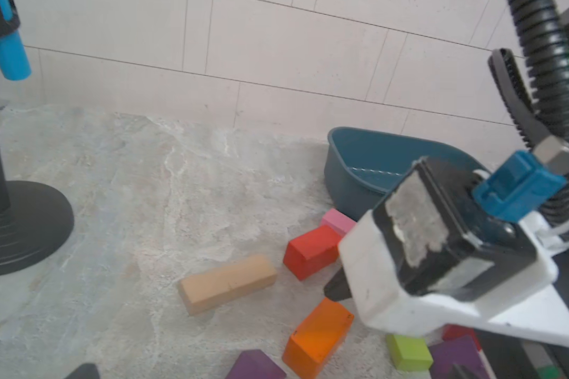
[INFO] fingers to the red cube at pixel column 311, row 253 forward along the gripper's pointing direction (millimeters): 228
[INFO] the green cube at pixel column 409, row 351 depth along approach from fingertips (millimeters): 149
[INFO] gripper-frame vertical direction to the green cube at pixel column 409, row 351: down
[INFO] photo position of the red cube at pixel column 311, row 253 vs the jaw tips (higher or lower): higher
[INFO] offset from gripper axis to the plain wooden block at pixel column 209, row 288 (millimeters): 61 to the left, 146 down
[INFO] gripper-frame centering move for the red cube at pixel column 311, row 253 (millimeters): 36 to the right, 151 down
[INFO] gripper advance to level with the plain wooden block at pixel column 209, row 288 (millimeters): 177
